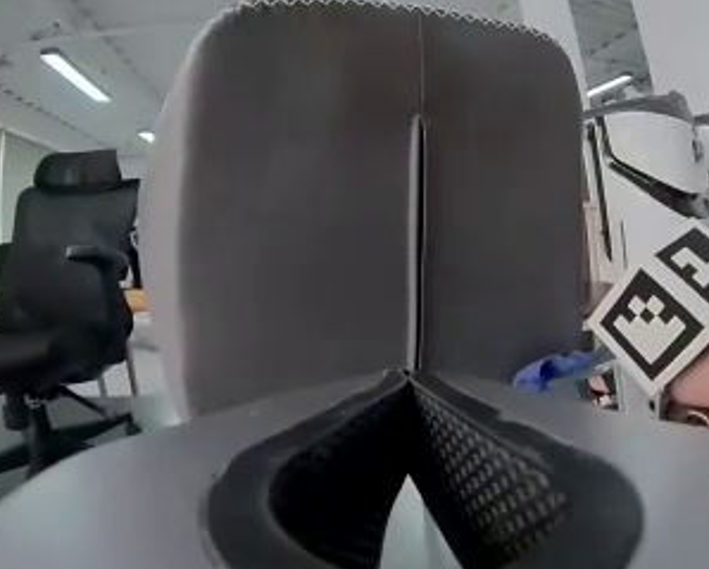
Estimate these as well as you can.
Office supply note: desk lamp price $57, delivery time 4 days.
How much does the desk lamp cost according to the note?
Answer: $57
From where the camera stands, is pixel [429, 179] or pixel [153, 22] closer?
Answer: pixel [429, 179]
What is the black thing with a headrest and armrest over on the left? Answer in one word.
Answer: Chair
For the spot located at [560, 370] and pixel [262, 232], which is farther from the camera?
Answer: the spot located at [560, 370]
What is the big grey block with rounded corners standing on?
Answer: It is standing on a grey tabletop.
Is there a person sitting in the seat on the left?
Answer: No, it's empty.
